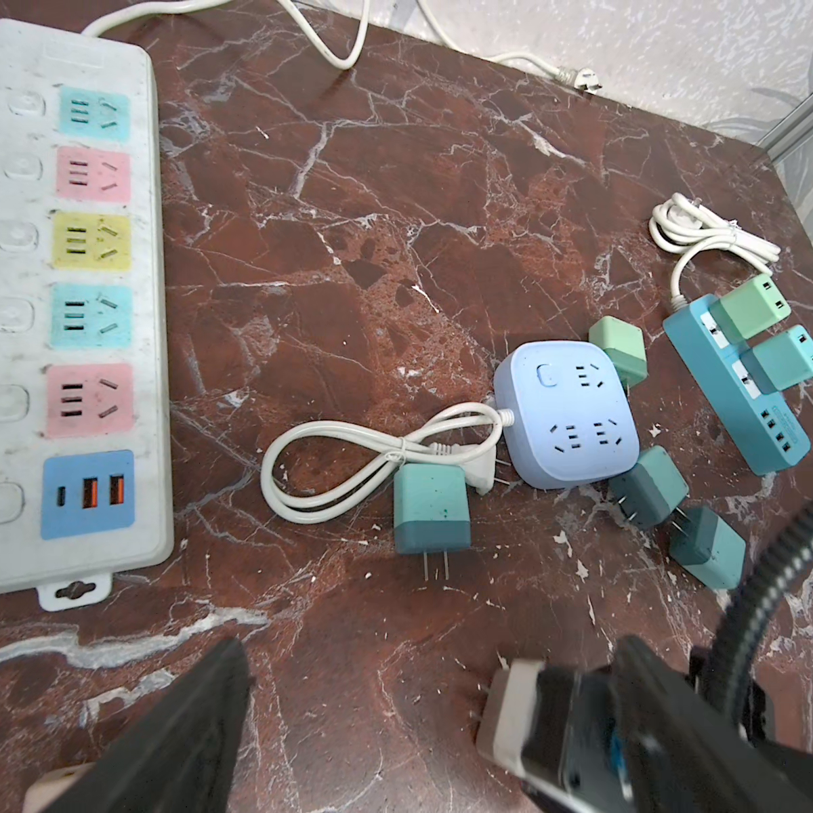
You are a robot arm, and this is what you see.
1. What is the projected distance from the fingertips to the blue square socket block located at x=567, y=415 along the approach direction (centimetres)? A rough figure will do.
22 cm.
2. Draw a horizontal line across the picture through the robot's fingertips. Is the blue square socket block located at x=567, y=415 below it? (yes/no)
No.
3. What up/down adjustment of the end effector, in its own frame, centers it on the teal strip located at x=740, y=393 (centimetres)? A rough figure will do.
9 cm down.
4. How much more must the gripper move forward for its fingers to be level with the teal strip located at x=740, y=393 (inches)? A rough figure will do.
12 in.
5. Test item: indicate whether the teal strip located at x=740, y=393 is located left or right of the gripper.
Right.
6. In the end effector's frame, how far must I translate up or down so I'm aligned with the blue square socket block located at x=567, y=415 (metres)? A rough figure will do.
0.06 m down.
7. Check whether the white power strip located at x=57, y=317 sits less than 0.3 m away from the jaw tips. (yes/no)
Yes.
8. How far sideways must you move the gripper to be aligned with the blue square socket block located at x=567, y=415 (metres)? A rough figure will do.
0.10 m right.
